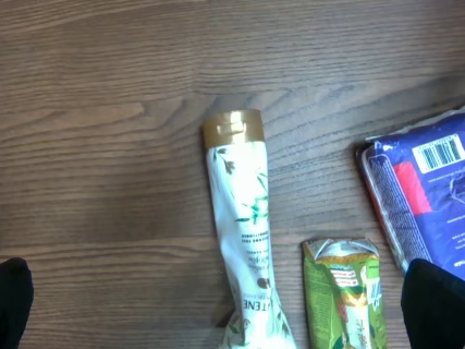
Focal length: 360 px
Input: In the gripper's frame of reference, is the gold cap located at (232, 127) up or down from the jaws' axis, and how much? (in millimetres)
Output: The up/down offset of the gold cap located at (232, 127) from the tool axis, in the gripper's own frame, is 27 mm down.
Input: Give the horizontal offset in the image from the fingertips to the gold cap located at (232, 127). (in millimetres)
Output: About 17 mm right, I think.
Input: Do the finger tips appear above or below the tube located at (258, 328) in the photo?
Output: The finger tips appear above the tube located at (258, 328) in the photo.
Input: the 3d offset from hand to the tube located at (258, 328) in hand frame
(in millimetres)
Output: The fingertips need to go 35 mm right, 147 mm down and 98 mm forward.
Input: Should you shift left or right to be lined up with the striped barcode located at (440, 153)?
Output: Should be right.
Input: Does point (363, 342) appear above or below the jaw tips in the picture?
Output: In the picture, point (363, 342) is below the jaw tips.
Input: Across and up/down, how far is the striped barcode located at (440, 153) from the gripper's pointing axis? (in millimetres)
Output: To line the gripper up with the striped barcode located at (440, 153) in its own frame, it should move 162 mm right and 36 mm down.
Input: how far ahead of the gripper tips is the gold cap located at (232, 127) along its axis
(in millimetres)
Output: Around 179 mm forward.
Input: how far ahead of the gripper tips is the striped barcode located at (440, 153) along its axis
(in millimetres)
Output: About 151 mm, forward only.
